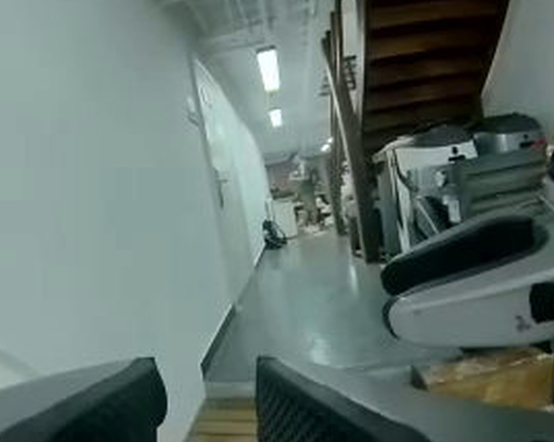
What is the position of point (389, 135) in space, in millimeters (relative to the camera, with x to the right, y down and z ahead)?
(1173, -860, 3155)

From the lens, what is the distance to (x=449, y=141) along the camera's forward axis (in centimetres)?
198.8

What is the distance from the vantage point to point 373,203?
10.453 ft

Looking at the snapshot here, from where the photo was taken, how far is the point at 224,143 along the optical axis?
2.89m

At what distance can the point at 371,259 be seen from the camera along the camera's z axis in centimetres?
324.6

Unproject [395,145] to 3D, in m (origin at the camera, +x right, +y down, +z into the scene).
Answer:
(0.857, -0.524, 2.199)

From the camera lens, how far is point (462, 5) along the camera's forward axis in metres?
2.09

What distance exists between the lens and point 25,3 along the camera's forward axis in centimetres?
55.7

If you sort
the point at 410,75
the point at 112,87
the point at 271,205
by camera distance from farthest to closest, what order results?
the point at 271,205, the point at 410,75, the point at 112,87

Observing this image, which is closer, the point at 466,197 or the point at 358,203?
the point at 466,197

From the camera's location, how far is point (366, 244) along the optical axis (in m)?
3.22

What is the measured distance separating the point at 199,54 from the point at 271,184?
2.00 metres

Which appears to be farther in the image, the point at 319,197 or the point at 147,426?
the point at 319,197

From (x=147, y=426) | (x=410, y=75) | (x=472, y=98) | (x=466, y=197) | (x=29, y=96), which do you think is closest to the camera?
(x=147, y=426)

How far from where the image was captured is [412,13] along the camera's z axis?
211.0cm

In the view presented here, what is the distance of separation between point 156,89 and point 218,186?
1.04m

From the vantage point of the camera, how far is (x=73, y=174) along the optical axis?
73.3 centimetres

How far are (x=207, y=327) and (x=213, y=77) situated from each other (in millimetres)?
2579

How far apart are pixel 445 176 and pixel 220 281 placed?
147.0 cm

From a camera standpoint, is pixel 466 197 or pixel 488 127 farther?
pixel 488 127

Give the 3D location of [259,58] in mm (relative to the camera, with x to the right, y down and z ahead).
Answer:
(-135, -1728, 3095)

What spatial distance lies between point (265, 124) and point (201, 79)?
1489mm

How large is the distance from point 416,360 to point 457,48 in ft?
8.28
